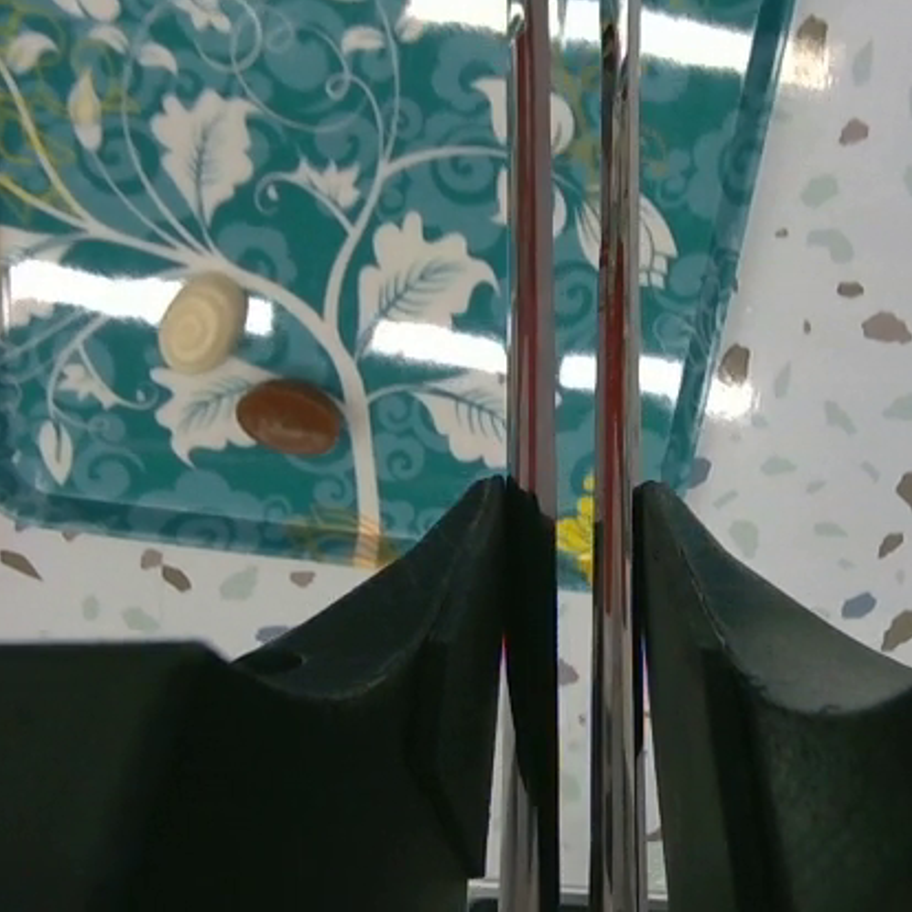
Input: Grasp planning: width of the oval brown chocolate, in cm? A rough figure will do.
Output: 4
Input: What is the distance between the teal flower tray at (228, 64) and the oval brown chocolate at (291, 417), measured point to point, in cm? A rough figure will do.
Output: 12
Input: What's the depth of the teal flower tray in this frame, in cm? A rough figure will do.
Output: 29
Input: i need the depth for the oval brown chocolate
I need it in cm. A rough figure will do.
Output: 31
